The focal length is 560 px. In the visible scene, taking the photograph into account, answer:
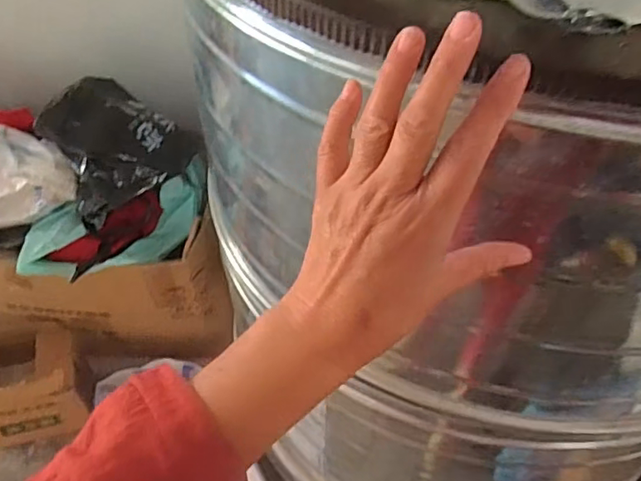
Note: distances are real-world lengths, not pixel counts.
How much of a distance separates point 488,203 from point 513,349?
0.443 meters

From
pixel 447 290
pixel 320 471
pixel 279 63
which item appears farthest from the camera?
pixel 320 471

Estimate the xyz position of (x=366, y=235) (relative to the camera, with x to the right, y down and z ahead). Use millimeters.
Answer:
(22, -4, 285)

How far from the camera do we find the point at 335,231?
11.79 inches

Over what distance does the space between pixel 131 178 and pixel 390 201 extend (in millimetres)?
874

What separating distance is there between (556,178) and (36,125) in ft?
3.072

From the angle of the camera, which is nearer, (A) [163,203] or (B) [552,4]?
(B) [552,4]

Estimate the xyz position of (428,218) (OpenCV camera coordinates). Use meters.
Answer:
(0.050, -0.012, 0.276)

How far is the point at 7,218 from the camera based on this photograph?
3.566 feet

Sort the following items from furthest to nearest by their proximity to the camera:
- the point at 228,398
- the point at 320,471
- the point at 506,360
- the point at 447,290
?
the point at 320,471 > the point at 506,360 > the point at 447,290 > the point at 228,398

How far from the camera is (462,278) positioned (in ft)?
1.031

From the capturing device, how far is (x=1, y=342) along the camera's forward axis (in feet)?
4.109

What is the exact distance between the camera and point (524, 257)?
327 mm

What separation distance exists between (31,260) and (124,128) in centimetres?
30.5

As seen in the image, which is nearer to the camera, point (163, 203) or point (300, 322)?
point (300, 322)

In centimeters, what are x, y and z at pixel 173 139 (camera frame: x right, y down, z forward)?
(-30.5, -21.0, 111.4)

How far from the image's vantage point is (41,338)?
1.259m

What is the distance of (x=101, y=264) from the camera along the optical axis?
1.042m

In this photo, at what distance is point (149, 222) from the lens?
1125mm

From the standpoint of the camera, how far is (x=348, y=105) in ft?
0.992

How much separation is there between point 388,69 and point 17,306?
118.3 cm

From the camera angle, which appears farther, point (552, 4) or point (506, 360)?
point (506, 360)

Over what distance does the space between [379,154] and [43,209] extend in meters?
0.980
